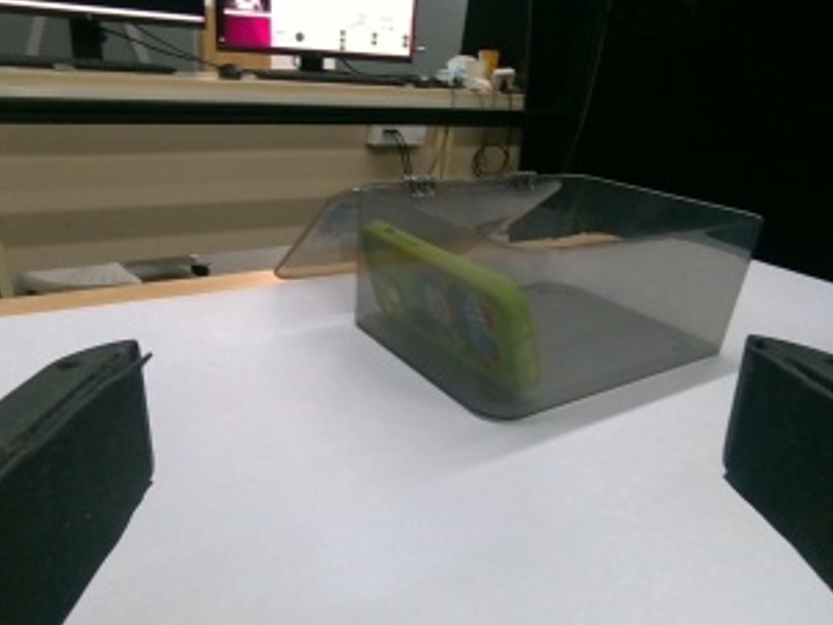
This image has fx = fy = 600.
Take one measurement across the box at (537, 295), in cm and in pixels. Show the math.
Real span ≈ 25.8 cm
Opposite edges: (358, 295), (737, 295)
Span in the image = 737 - 358 = 379 px
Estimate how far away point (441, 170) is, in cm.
179.3
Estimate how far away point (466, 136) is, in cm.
178.5
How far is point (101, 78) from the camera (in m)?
1.28
